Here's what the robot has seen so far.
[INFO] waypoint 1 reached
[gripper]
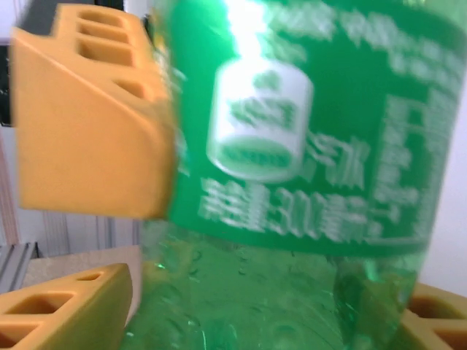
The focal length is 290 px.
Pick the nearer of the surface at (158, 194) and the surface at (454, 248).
Closer: the surface at (158, 194)
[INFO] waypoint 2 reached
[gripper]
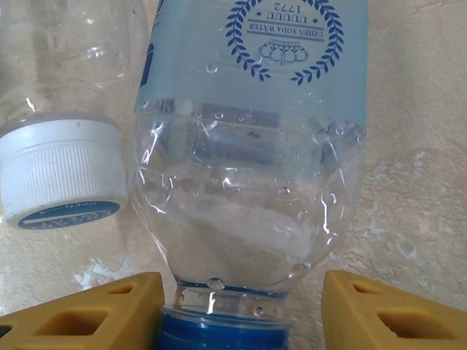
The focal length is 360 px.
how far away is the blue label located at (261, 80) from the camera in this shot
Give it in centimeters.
Roughly 8.1 centimeters.
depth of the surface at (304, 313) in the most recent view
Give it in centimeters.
Estimated at 11.8 centimeters.
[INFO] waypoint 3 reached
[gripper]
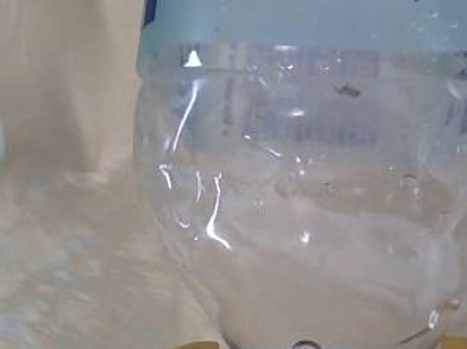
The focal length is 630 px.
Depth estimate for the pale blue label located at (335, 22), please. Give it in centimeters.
About 8.1 centimeters.
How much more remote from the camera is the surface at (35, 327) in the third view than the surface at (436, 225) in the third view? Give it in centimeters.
13.5 centimeters.
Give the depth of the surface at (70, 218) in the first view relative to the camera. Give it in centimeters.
It's 74.7 centimeters away.
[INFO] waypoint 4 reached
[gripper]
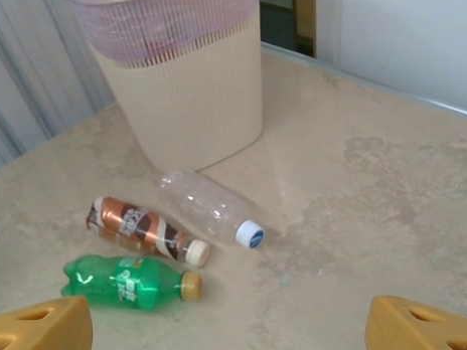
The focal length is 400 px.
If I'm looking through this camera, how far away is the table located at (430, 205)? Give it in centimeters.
Maybe 51.5 centimeters.
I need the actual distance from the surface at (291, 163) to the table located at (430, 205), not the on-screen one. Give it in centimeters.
20.0 centimeters
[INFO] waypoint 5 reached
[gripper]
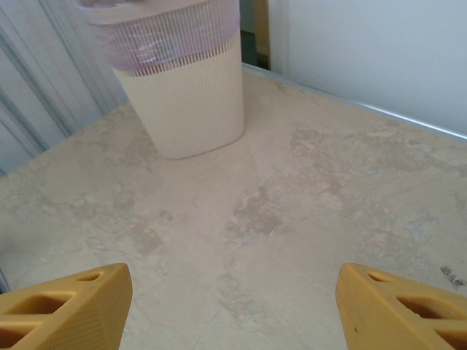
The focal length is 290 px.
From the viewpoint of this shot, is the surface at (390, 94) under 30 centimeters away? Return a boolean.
False
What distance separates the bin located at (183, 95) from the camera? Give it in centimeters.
Depth: 48.9 centimeters.
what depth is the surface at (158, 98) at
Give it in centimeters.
The surface at (158, 98) sits about 47.9 centimeters away.
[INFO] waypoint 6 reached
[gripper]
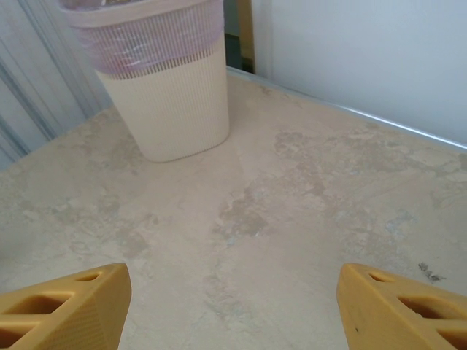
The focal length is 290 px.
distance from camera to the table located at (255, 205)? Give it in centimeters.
Estimated at 50.1 centimeters.
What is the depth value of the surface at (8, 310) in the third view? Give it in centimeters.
The surface at (8, 310) in the third view sits about 21.5 centimeters away.
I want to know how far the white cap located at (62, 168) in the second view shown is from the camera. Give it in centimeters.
The camera is 8.4 centimeters from the white cap located at (62, 168) in the second view shown.
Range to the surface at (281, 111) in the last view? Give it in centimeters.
67.6 centimeters.
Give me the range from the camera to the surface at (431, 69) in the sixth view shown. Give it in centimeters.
56.4 centimeters.
